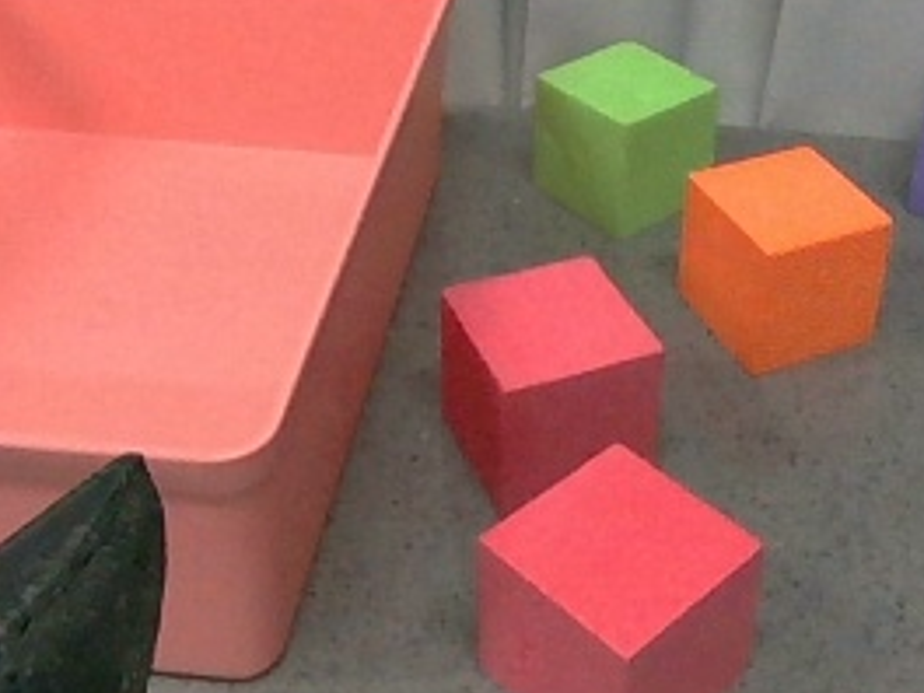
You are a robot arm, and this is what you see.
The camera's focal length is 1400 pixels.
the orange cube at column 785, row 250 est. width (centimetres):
9
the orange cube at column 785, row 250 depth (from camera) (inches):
21
